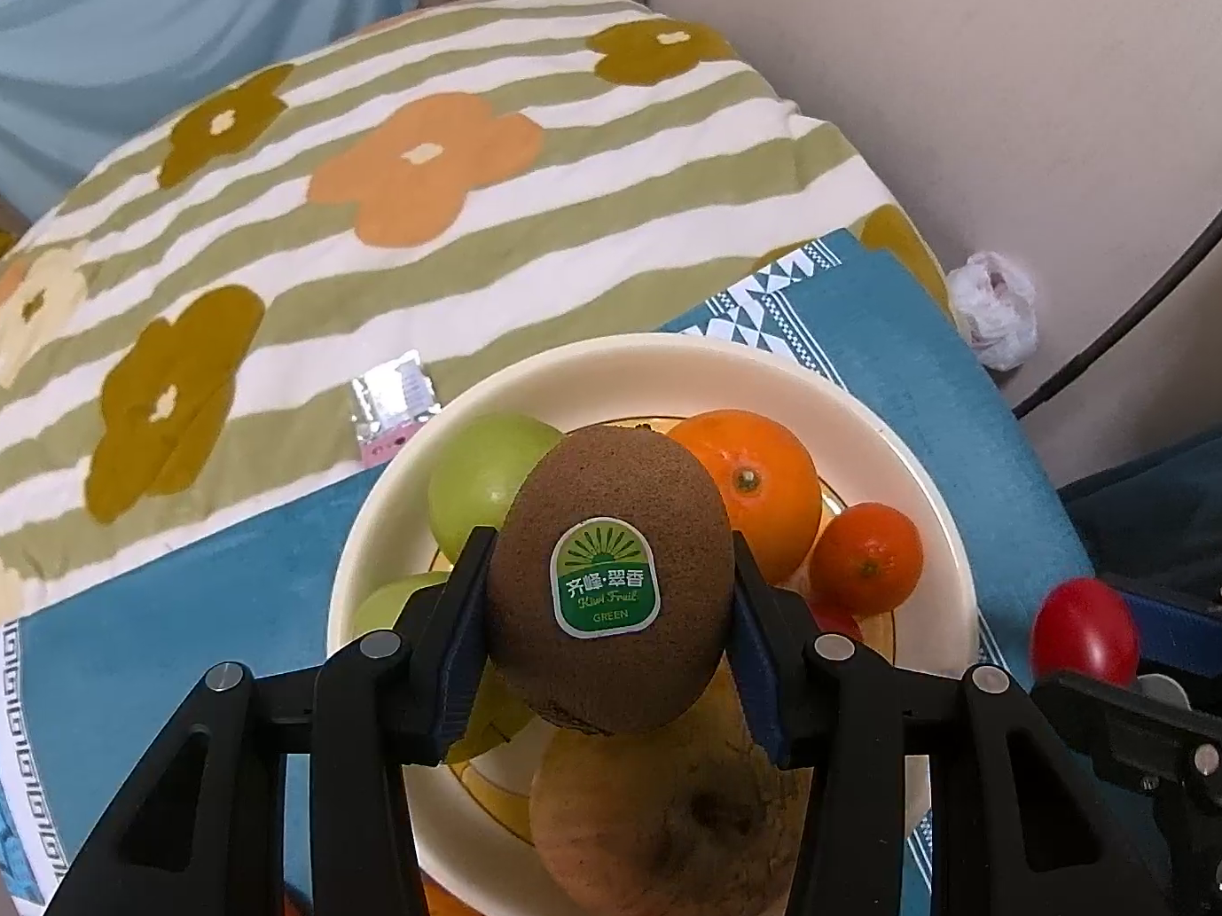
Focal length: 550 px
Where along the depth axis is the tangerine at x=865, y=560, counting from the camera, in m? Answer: 0.145 metres
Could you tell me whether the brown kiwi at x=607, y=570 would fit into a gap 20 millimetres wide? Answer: no
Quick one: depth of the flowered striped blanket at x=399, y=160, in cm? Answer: 57.2 centimetres
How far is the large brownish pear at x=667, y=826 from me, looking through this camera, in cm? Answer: 8.6 centimetres
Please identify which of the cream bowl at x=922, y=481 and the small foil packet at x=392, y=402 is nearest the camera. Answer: the cream bowl
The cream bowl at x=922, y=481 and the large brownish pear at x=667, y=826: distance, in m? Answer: 0.130 metres
